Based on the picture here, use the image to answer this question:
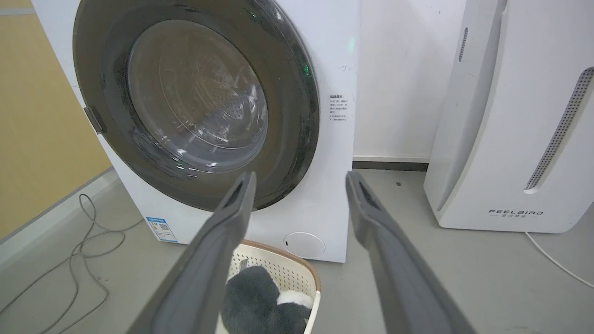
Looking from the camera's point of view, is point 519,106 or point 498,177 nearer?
point 519,106

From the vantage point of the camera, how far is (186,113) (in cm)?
51.4

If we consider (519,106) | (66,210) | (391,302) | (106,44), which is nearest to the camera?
(391,302)

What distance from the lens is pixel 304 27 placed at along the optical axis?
0.340m

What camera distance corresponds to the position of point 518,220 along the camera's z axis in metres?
0.640

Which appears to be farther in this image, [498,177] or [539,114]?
[498,177]

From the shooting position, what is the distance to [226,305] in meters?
0.468

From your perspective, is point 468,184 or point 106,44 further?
point 468,184

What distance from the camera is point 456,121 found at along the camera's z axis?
0.613 m

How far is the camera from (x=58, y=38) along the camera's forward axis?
1.376 feet

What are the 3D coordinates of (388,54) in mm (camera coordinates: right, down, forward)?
(314, -380, 782)

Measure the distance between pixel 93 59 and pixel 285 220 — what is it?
0.511 m

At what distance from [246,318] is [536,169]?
75.7 cm

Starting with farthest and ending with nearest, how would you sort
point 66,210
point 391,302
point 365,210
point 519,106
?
point 66,210, point 519,106, point 365,210, point 391,302

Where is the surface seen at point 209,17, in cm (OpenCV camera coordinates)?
(-13.6, -22.7, 34.6)

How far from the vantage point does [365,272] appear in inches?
24.78

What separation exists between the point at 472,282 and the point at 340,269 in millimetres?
339

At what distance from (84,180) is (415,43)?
1464mm

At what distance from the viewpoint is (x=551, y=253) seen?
604 millimetres

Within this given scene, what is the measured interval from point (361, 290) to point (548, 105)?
600mm

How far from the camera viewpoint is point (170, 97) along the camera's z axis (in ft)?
1.617

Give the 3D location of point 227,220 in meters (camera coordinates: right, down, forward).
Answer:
(-0.025, 0.020, 0.083)

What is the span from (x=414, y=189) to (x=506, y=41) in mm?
586
